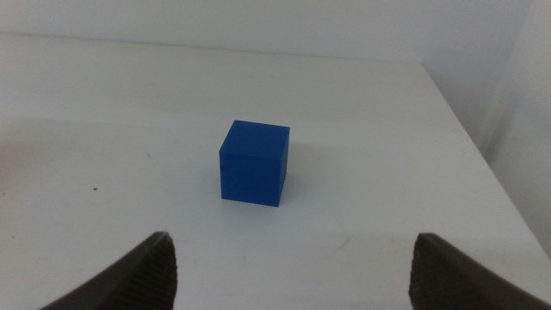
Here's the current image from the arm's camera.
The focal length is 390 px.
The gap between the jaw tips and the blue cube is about 19.5 cm.
